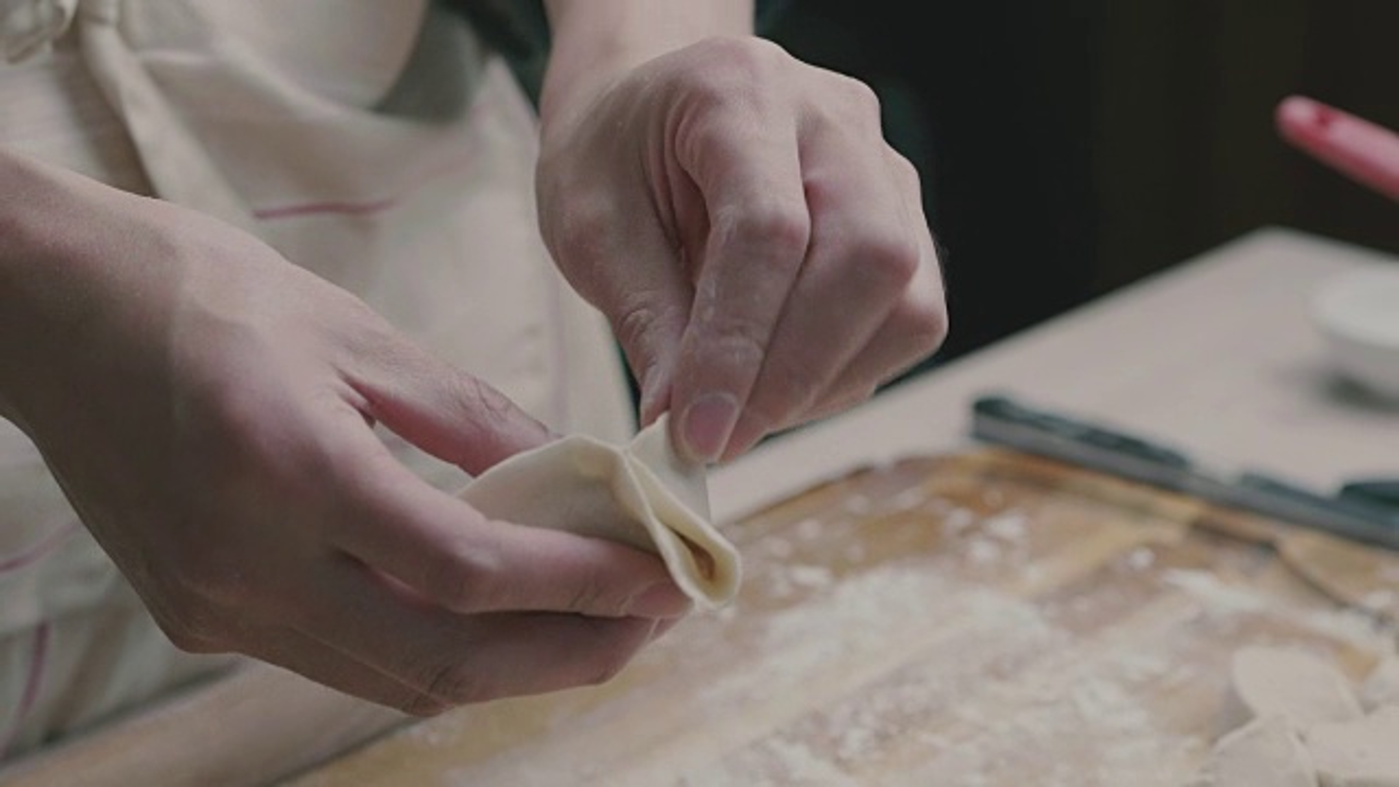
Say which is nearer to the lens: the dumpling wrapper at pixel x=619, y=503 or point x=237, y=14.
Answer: dumpling wrapper at pixel x=619, y=503
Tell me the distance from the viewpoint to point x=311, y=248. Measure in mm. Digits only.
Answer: 800
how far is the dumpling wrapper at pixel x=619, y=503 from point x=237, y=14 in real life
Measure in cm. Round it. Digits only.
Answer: 23
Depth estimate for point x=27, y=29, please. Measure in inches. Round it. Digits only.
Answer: 28
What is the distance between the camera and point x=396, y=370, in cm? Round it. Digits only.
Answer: 60
